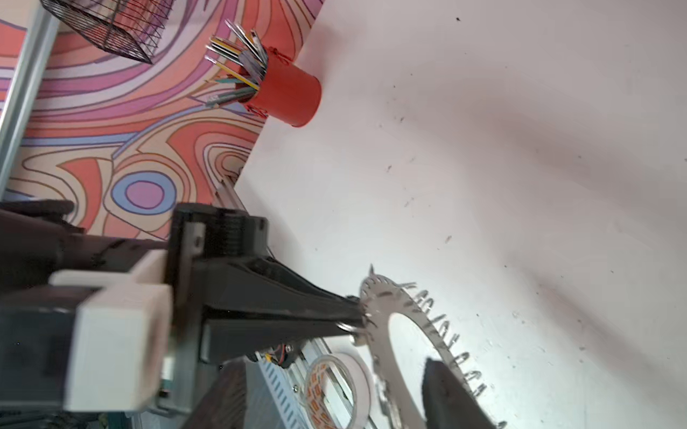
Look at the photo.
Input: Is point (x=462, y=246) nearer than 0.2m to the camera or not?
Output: no
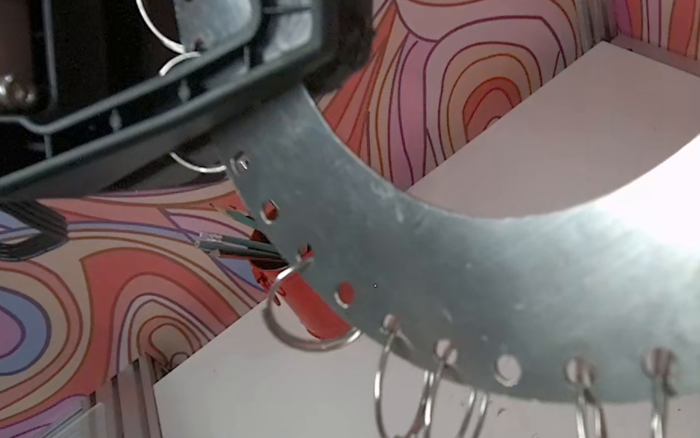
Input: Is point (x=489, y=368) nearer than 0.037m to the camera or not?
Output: no
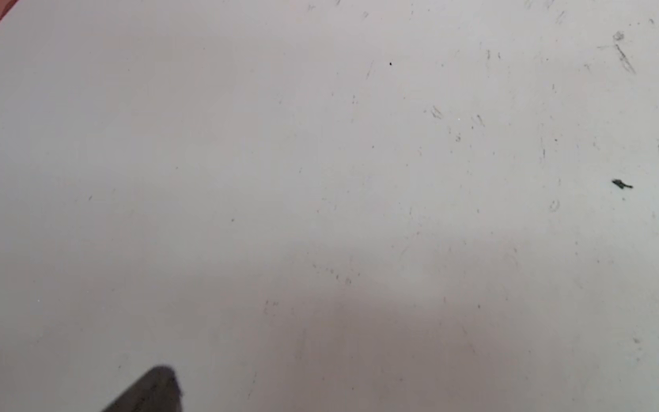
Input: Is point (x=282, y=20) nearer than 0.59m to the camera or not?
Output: yes
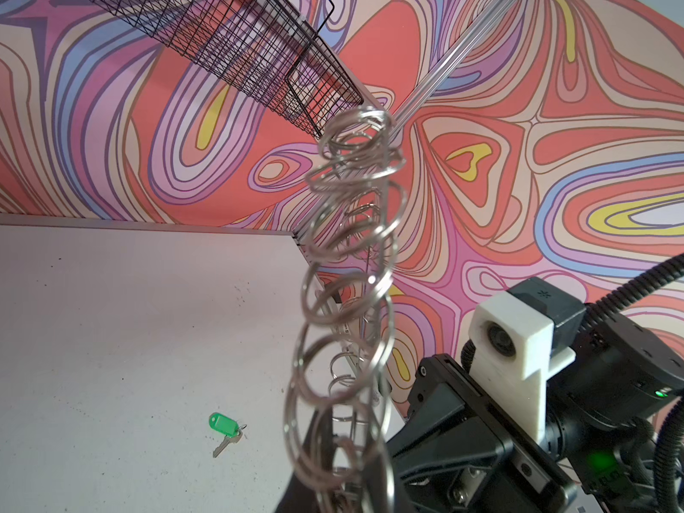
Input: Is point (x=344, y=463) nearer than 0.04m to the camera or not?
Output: no
